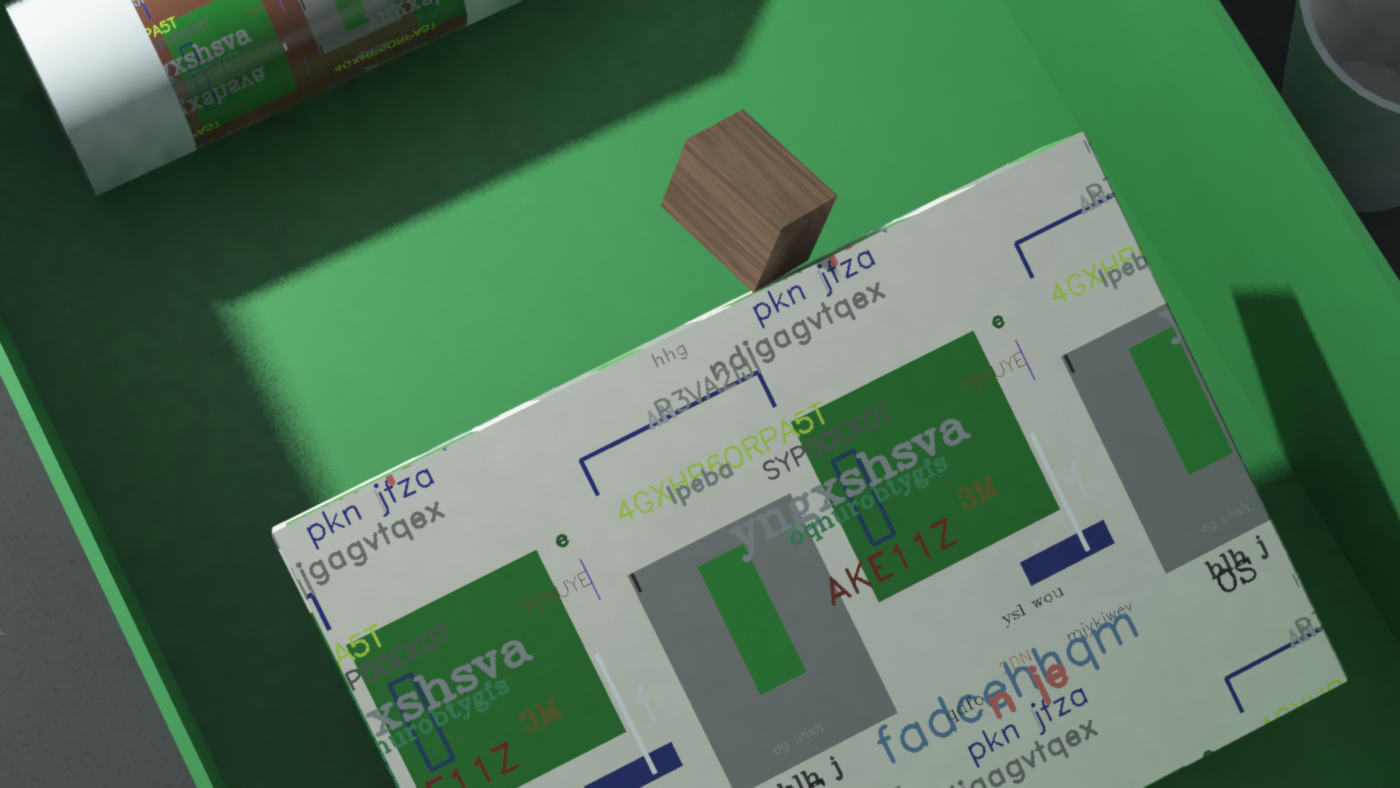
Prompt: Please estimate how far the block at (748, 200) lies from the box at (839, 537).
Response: My estimate is 4.4 inches.

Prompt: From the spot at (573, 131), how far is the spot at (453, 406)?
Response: 4.6 inches

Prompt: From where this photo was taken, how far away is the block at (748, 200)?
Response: Looks like 38.7 inches.

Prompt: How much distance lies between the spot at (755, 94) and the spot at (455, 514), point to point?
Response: Somewhere around 10.4 inches.

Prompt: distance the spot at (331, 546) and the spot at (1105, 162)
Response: 13.9 inches or so.

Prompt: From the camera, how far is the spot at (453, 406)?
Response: 43.9 inches from the camera.

